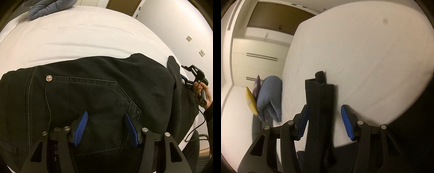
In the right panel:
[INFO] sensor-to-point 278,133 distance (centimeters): 7
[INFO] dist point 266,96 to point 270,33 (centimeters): 215
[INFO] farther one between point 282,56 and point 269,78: point 282,56
